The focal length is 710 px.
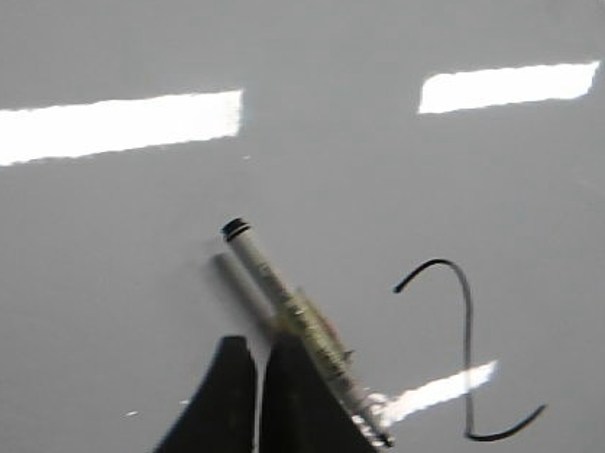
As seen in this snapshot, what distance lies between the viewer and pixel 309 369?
0.102 m

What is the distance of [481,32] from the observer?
581mm

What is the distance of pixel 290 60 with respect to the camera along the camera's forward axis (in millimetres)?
465

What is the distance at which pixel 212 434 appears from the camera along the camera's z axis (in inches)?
3.28

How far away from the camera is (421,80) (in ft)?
1.705

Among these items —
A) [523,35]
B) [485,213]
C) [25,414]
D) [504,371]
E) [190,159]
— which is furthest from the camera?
[523,35]

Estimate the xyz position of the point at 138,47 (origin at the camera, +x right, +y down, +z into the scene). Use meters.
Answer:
(-0.097, -0.106, 0.410)

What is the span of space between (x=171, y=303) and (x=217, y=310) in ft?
0.082

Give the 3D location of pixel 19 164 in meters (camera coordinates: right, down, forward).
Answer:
(-0.141, -0.031, 0.347)

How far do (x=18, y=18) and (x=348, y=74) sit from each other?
0.216 metres

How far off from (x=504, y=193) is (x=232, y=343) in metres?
0.432

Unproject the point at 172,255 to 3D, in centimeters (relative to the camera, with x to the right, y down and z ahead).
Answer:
(-6.7, 1.5, 36.7)

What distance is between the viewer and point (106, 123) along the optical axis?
37.9cm

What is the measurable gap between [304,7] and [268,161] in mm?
136

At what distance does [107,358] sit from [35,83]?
5.96 inches

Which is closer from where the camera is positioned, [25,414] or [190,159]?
[25,414]

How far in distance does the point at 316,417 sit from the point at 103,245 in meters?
0.281

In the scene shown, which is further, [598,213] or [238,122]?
[598,213]

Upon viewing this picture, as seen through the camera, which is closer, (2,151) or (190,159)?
(2,151)

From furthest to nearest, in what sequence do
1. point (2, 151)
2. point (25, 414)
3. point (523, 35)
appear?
point (523, 35), point (2, 151), point (25, 414)

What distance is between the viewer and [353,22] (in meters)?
0.512

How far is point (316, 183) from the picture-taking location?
0.433 metres

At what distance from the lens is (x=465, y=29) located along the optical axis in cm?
57.1
